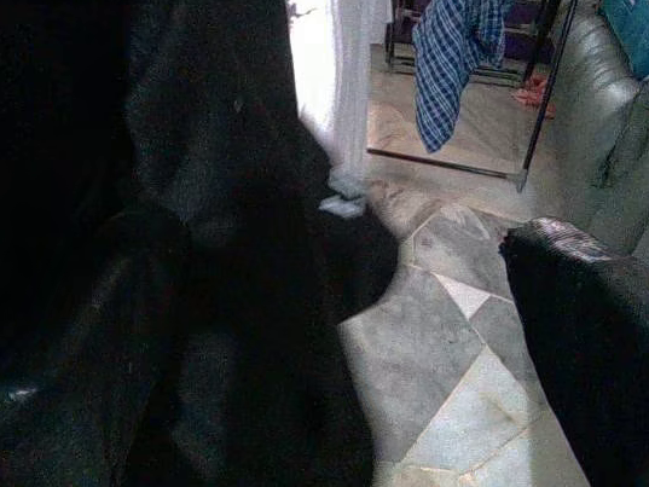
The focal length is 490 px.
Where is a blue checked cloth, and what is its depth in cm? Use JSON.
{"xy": [458, 30], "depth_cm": 84.3}
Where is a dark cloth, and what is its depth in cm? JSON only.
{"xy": [607, 325], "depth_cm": 6.7}
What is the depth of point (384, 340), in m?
0.994
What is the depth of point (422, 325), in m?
1.021
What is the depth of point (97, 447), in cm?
6.2
